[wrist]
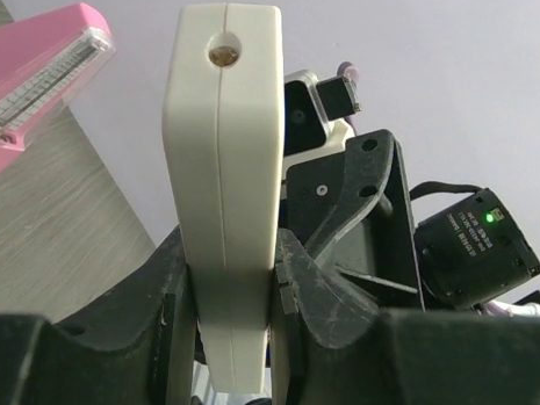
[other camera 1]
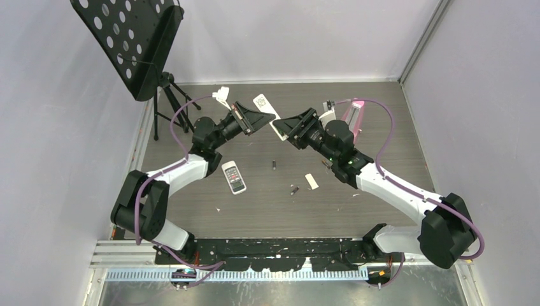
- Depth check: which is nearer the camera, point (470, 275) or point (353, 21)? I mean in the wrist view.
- point (470, 275)
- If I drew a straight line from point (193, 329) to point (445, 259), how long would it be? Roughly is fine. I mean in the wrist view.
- roughly 20 centimetres
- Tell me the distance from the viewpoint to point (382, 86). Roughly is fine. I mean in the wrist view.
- roughly 73 centimetres
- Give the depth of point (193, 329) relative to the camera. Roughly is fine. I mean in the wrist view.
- roughly 13 centimetres
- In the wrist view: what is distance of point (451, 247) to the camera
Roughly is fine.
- roughly 29 centimetres
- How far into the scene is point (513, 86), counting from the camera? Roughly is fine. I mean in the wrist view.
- roughly 73 centimetres
